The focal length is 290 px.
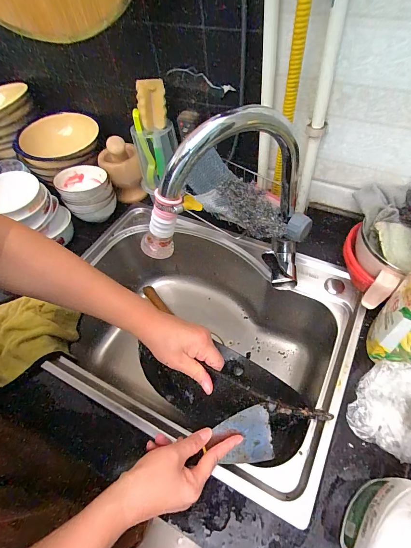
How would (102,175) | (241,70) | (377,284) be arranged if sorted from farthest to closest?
(102,175)
(241,70)
(377,284)

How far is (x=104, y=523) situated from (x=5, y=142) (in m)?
0.83

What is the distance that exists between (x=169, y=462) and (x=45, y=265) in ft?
0.84

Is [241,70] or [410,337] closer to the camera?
[410,337]

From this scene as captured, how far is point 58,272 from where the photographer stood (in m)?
0.34

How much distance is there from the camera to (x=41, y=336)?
1.816ft

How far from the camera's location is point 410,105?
41.1 centimetres

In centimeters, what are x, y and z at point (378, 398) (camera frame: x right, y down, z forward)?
(25.8, 18.6, 40.6)

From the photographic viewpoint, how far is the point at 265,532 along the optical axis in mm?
347

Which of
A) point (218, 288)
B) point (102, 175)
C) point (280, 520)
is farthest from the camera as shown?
point (218, 288)

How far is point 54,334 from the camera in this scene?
22.40 inches

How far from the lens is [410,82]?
39.3 centimetres

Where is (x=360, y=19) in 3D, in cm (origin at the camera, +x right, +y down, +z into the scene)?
(20.3, -33.0, 37.5)

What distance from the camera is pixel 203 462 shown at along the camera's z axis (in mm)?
324

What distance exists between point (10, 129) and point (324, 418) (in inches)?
36.08

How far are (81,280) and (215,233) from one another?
371 mm

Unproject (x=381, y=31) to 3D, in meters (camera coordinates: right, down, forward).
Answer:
(0.231, -0.314, 0.373)

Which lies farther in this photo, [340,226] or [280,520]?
[340,226]

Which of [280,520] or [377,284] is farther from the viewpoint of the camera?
[377,284]

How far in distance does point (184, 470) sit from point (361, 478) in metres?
0.24

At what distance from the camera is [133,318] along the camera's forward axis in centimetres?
36.2

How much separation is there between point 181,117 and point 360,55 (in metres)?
0.32

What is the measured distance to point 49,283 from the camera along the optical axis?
1.131 ft
